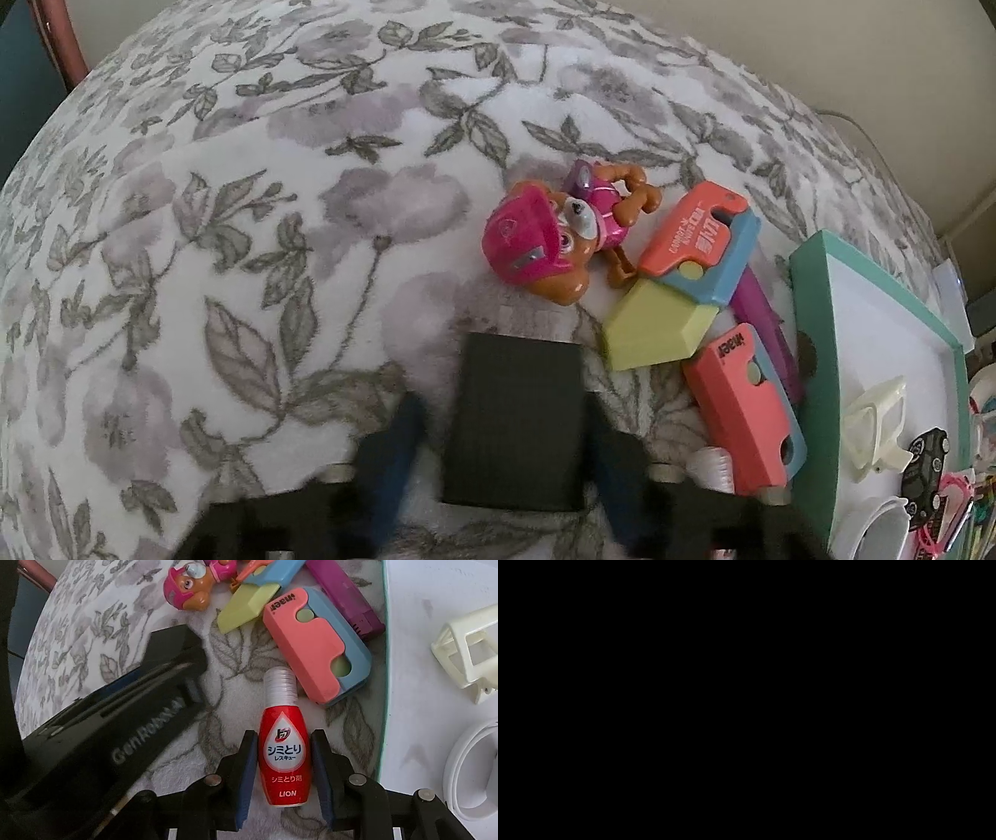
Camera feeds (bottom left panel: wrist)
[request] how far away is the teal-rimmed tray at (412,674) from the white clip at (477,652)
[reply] 5 cm.
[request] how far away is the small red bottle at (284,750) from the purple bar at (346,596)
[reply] 10 cm.
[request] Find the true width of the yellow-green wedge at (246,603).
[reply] 4 cm.
